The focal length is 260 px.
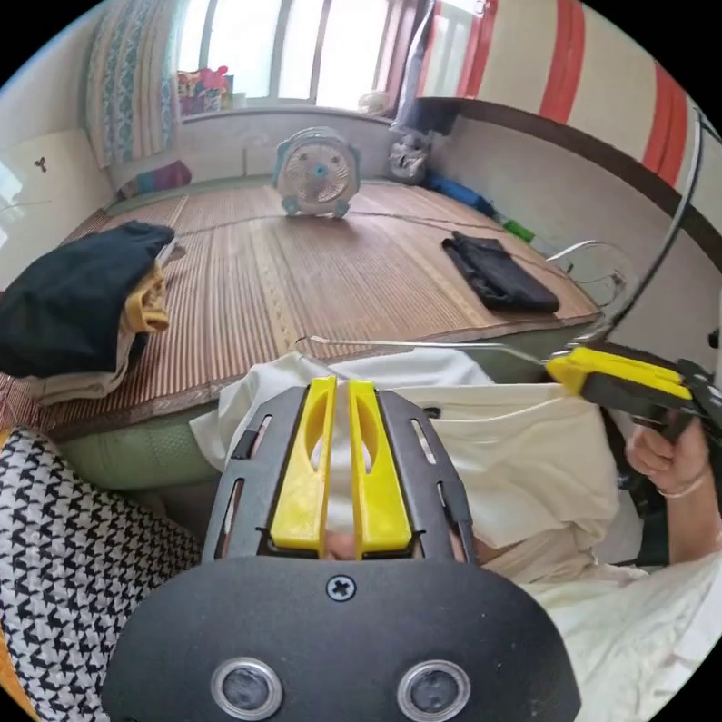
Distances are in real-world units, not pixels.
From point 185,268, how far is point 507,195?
6.813 ft

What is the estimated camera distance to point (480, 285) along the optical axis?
28.68 inches

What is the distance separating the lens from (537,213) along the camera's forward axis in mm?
1397

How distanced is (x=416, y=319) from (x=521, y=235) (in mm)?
1610

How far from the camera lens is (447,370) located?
0.397m

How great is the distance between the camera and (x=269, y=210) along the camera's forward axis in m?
0.979

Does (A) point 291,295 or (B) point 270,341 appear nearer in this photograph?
(B) point 270,341

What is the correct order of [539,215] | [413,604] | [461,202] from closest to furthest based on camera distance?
1. [413,604]
2. [539,215]
3. [461,202]

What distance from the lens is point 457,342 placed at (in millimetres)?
580

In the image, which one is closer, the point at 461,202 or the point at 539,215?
the point at 539,215

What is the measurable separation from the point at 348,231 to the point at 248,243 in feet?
1.196

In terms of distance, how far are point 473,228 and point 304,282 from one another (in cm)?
114.5

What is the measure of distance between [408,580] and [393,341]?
51.1 cm

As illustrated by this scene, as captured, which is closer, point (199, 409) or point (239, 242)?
point (199, 409)

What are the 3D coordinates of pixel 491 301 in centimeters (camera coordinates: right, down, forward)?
(37.9, -18.1, 69.0)

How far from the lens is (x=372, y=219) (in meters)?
1.037

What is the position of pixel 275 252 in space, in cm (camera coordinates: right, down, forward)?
(-24.7, -32.8, 70.5)

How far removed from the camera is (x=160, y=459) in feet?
1.046

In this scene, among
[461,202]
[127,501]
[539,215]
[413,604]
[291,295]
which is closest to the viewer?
[413,604]

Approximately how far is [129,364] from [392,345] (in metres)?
0.550

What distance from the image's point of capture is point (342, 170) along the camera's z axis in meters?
0.879

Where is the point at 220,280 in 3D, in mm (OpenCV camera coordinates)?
(-351, -214, 578)

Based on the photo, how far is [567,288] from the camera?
104.2 cm
